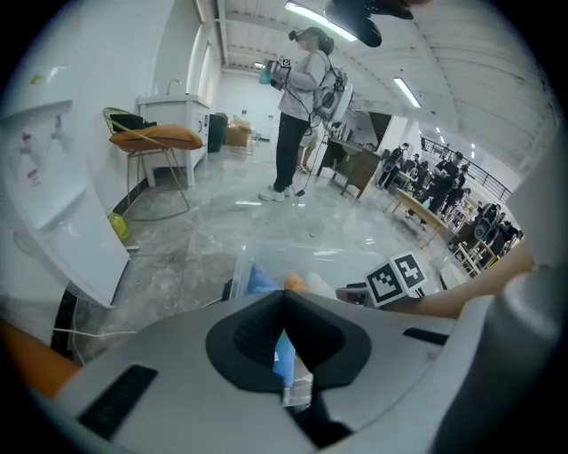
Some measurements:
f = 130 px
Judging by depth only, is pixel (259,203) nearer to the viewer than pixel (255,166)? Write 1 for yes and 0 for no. 1
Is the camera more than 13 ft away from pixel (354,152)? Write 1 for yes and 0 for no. 0
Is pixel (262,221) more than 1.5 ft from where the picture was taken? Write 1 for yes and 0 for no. 1
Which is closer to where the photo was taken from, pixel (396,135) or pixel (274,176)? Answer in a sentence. Between pixel (274,176) and pixel (396,135), the nearer to the camera turns out to be pixel (274,176).
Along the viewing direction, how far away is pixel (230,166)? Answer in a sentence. The distance between the lens and pixel (230,166) is 6.0 ft.
